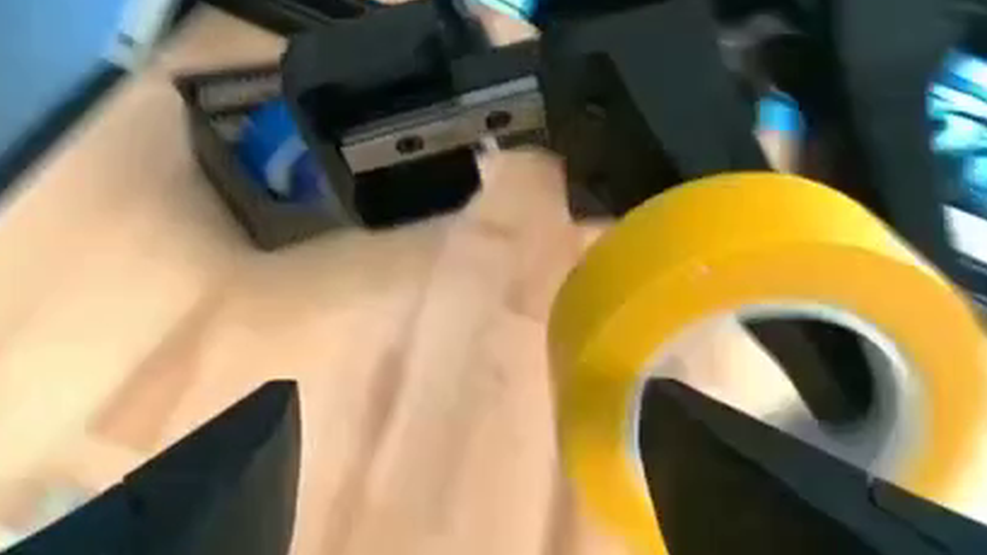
Side offset from my fingertips to the yellow tape roll at pixel (749, 240), in m? Just the number. Count left as positive.
-0.039
How far does the camera sit from the yellow tape roll at pixel (749, 240), in m? Just the number.
0.114
Where is the yellow tape roll at pixel (749, 240) vertically relative to where my hand is pointing, in the wrist camera image, in m? Just the number. Count down as positive.
-0.021
